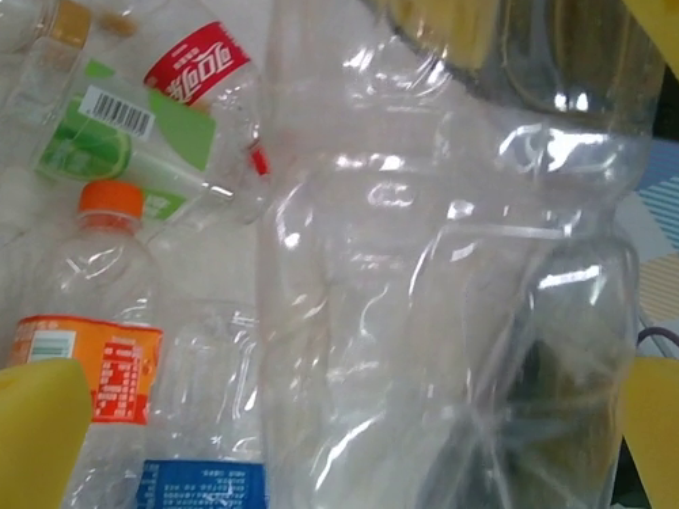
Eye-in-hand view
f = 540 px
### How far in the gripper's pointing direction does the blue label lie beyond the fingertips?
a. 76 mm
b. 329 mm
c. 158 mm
a

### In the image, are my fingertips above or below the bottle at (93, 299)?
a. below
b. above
a

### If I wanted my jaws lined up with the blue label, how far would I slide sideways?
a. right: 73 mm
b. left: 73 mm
b

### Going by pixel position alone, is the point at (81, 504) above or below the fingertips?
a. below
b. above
a

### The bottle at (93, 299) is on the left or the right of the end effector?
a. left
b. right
a

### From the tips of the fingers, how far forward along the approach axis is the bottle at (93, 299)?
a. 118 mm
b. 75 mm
a

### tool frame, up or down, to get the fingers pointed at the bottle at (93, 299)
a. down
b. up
a

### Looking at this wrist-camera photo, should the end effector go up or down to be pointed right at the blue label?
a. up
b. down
b

